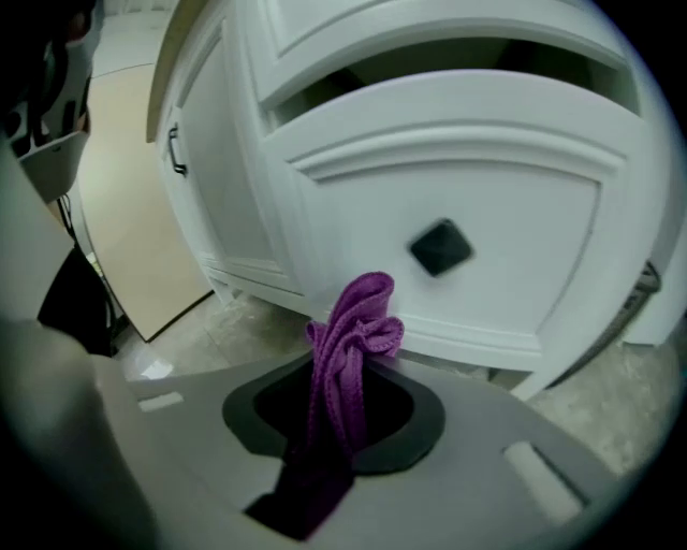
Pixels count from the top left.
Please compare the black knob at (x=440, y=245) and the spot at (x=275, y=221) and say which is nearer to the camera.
The black knob at (x=440, y=245)
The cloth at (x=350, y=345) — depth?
91 millimeters
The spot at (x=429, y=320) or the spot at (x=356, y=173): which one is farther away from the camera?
The spot at (x=429, y=320)
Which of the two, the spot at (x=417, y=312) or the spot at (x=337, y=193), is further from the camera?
The spot at (x=417, y=312)
